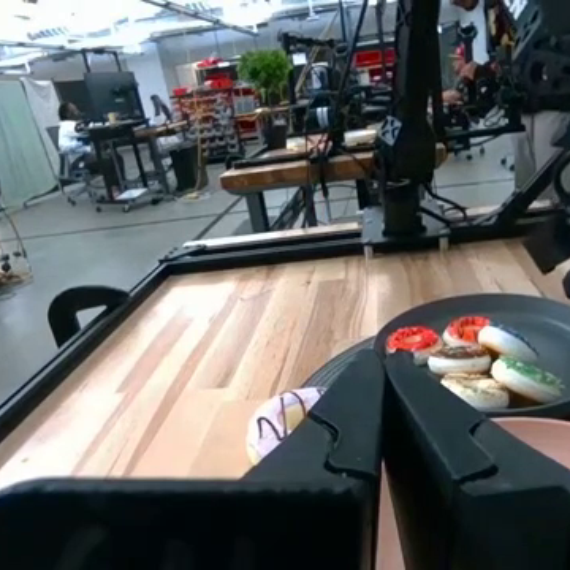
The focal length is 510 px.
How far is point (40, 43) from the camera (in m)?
4.386
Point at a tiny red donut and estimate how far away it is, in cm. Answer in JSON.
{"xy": [412, 339], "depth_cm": 45.4}
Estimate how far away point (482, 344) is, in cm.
40.9
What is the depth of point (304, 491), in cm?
3.5
